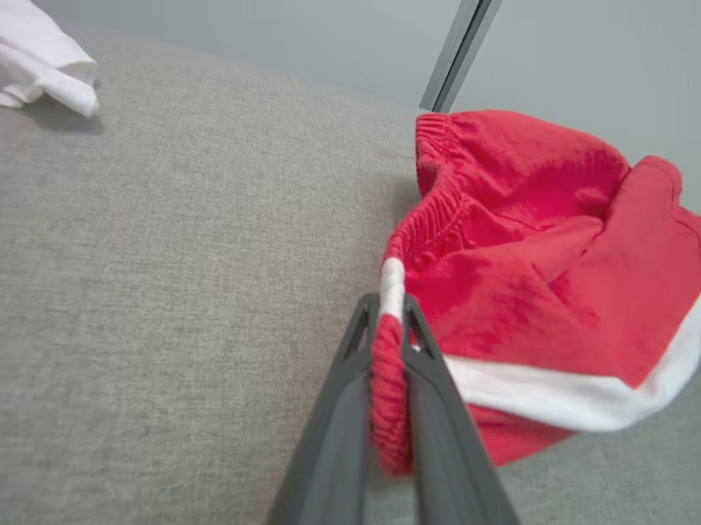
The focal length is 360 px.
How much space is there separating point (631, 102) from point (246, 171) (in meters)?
0.854

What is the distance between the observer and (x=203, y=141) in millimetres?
206

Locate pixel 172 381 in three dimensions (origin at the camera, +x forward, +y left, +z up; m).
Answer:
(0.116, 0.055, -0.037)

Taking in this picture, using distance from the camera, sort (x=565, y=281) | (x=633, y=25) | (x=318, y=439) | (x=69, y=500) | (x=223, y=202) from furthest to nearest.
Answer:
1. (x=633, y=25)
2. (x=223, y=202)
3. (x=565, y=281)
4. (x=69, y=500)
5. (x=318, y=439)

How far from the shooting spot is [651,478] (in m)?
0.134

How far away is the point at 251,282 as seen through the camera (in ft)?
0.484

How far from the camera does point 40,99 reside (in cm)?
19.6

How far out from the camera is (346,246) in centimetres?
17.5

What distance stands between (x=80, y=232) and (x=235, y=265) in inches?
2.23

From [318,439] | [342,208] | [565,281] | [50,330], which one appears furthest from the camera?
[342,208]

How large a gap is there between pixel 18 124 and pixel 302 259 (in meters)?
0.147

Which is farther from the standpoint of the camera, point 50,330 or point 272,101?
point 272,101

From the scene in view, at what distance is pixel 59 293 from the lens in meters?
0.126

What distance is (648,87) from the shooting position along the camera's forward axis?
0.659m

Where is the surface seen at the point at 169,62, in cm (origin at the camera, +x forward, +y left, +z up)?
(27.7, 13.0, 14.5)

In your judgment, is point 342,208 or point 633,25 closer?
point 342,208

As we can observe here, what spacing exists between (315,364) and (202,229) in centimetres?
7.7

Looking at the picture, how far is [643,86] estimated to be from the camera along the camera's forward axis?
65.7 centimetres

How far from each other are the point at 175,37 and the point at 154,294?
564mm

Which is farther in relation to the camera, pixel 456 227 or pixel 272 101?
pixel 272 101

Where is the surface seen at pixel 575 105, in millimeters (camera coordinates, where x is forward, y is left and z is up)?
(685, -457, 324)

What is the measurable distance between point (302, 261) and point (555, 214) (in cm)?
15.4

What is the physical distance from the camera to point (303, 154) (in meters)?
0.222
